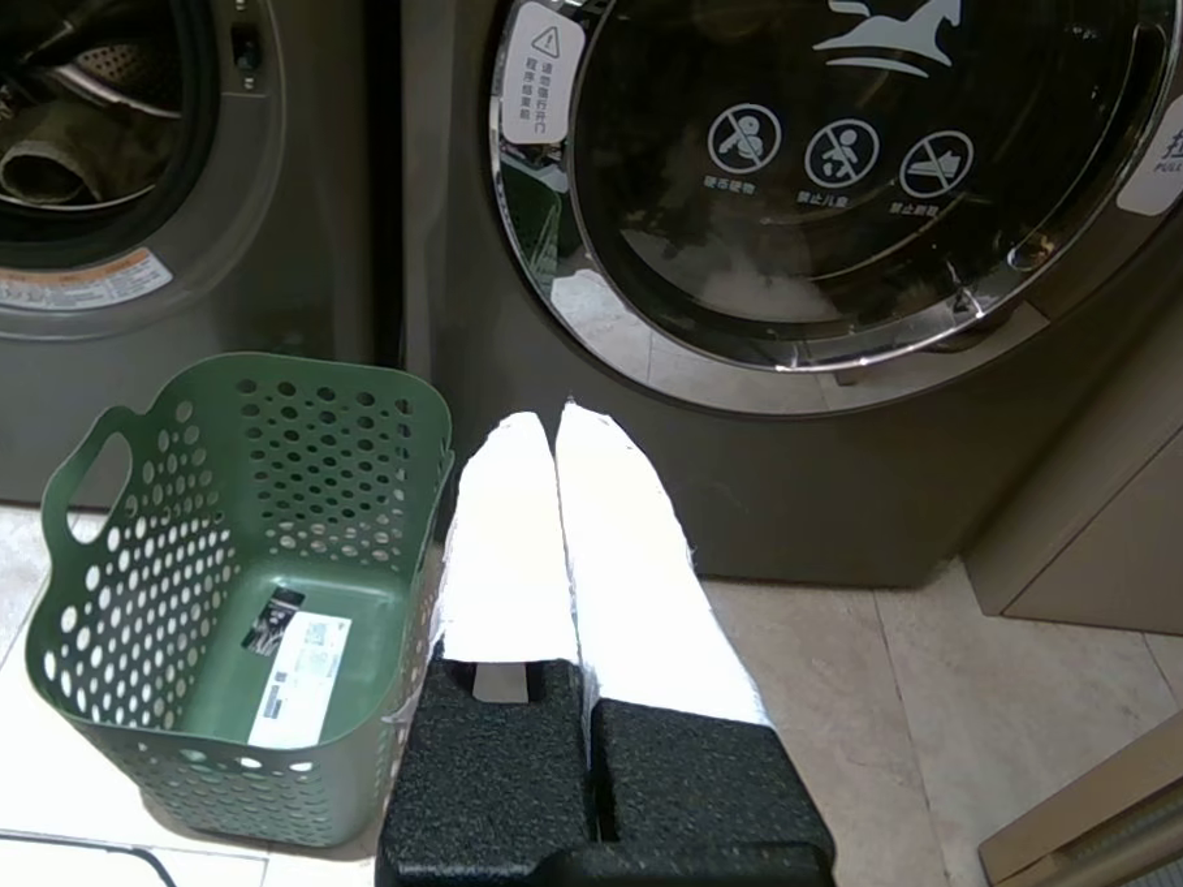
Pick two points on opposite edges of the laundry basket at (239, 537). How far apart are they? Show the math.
Actual size: about 44.3 cm
Opposite edges: (201, 831), (263, 355)
Size in the image = sqrt((263 - 201)^2 + (831 - 355)^2) = 480 px
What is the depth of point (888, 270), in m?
0.71
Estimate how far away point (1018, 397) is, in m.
0.80
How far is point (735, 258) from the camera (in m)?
0.72
